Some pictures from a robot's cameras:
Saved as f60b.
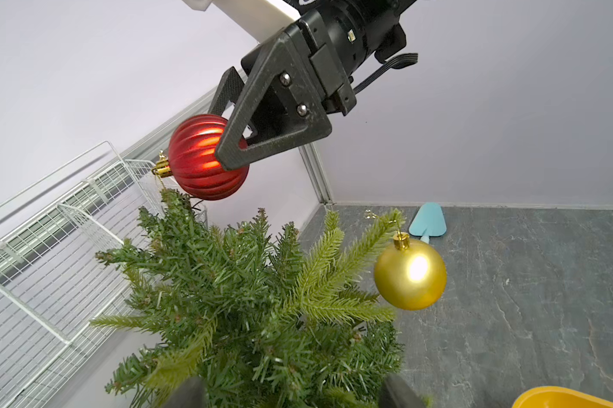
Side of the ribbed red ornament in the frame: left.
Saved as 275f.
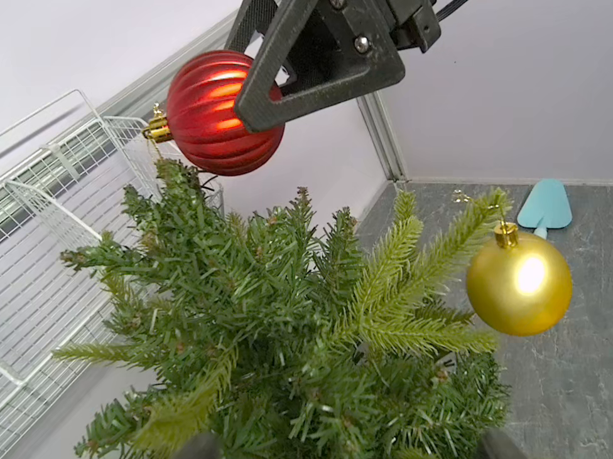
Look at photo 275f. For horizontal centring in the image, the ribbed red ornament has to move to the right.
